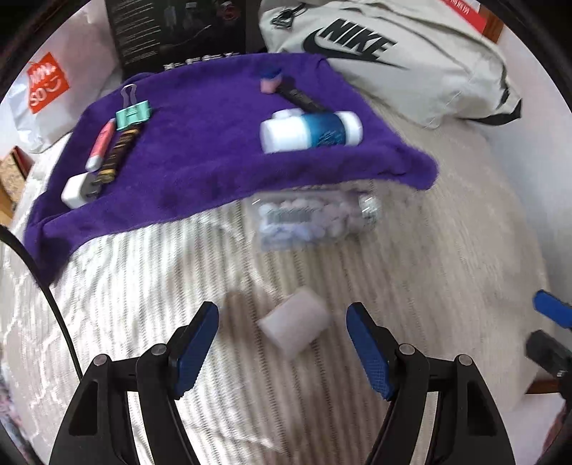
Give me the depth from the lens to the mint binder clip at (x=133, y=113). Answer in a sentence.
From the lens, the mint binder clip at (x=133, y=113) is about 17.3 cm away.
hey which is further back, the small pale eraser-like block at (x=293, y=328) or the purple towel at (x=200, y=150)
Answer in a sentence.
Between the small pale eraser-like block at (x=293, y=328) and the purple towel at (x=200, y=150), the one lying at greater depth is the purple towel.
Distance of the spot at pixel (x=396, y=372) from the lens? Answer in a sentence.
Seen from the camera, the spot at pixel (x=396, y=372) lies at a depth of 6.2 cm.
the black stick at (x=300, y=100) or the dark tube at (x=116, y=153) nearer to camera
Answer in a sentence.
Of the black stick at (x=300, y=100) and the dark tube at (x=116, y=153), the camera is closer to the dark tube.
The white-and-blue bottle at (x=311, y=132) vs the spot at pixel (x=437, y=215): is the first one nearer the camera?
yes
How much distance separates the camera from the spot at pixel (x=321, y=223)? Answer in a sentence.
The range from the camera to the spot at pixel (x=321, y=223) is 12.9 cm.
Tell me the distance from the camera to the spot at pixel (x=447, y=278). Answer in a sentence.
From the viewpoint of this photo, the spot at pixel (x=447, y=278) is 15.1 cm away.
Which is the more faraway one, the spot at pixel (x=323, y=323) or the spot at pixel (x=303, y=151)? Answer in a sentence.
Between the spot at pixel (x=323, y=323) and the spot at pixel (x=303, y=151), the object deeper in the scene is the spot at pixel (x=303, y=151).
